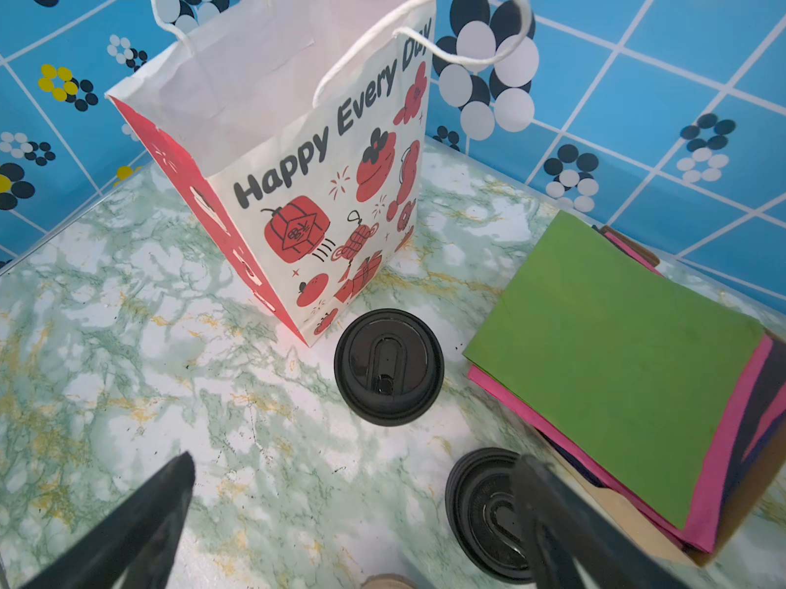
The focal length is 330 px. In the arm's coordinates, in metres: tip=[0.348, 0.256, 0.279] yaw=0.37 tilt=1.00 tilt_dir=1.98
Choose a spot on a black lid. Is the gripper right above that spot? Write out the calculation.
Black lid: at (388, 357)
Going straight down, the gripper lands at: (365, 487)
Gap right in the picture ~ 0.023 m
Gap up in the picture ~ 0.080 m
Picture right, in the arm's axes = (cos(yaw), sin(yaw)) = (cos(0.37), sin(0.37)) = (0.932, 0.362)
Picture up, in the arm's axes = (-sin(yaw), cos(yaw)) = (-0.362, 0.932)
Move = gap right * picture right + gap up * picture up = 0.023 * (0.932, 0.362) + 0.080 * (-0.362, 0.932) = (-0.008, 0.083) m
Goal = tip + move = (0.348, 0.256) + (-0.008, 0.083) = (0.340, 0.339) m
Length of the move = sqrt((-0.008)**2 + 0.083**2) = 0.083 m
Lined up (within 0.02 m)? 0.083 >= 0.02, so no
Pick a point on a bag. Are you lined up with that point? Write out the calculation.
Bag: at (322, 146)
Going straight down, the gripper lands at: (365, 487)
Gap right in the picture ~ -0.016 m
Gap up in the picture ~ 0.167 m
Picture right, in the arm's axes = (cos(yaw), sin(yaw)) = (cos(0.37), sin(0.37)) = (0.932, 0.362)
Picture up, in the arm's axes = (-sin(yaw), cos(yaw)) = (-0.362, 0.932)
Move = gap right * picture right + gap up * picture up = -0.016 * (0.932, 0.362) + 0.167 * (-0.362, 0.932) = (-0.075, 0.150) m
Goal = tip + move = (0.348, 0.256) + (-0.075, 0.150) = (0.273, 0.406) m
Length of the move = sqrt((-0.075)**2 + 0.150**2) = 0.168 m
Lined up (within 0.02 m)? 0.168 >= 0.02, so no
